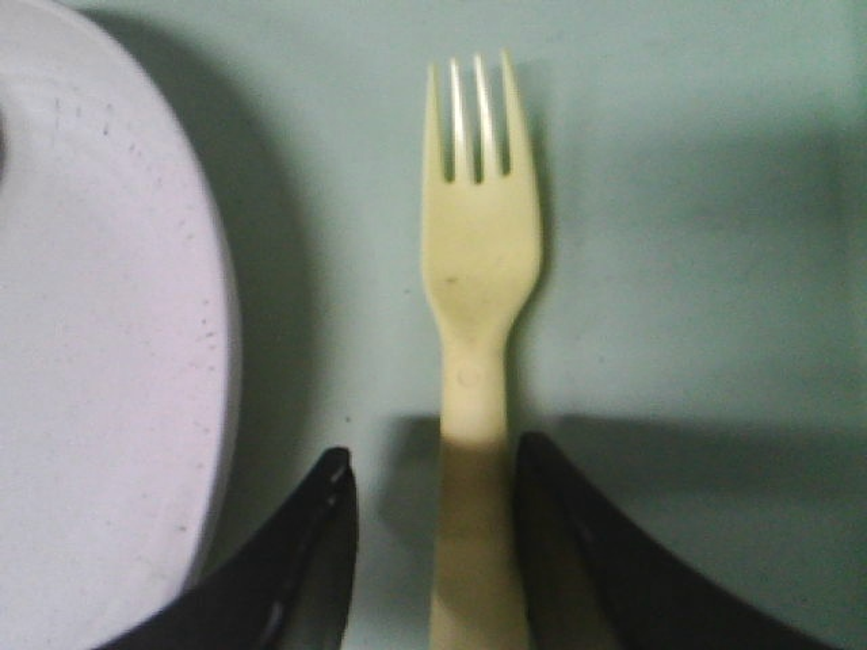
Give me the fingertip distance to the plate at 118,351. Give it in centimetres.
approx 9.0 cm
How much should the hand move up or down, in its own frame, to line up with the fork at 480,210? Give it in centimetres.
4.2 cm up.
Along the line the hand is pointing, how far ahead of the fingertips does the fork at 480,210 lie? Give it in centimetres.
Approx. 3.6 cm.
